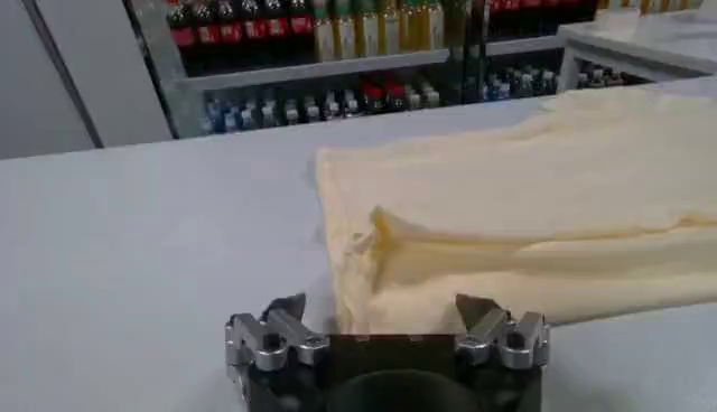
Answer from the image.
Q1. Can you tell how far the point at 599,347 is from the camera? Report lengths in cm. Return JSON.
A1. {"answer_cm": 20.8}

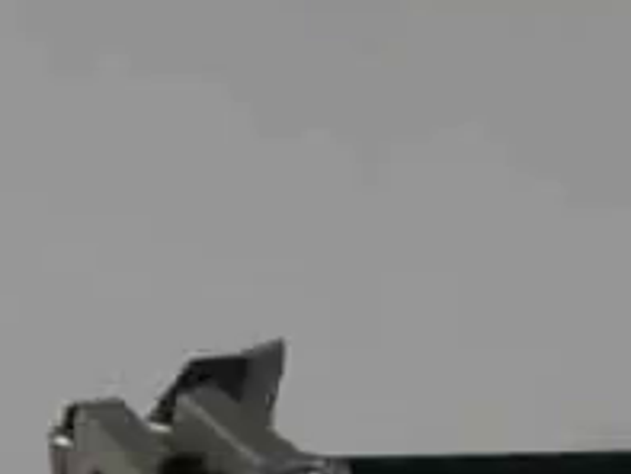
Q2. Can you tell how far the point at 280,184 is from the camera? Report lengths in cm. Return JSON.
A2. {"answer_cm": 46.2}

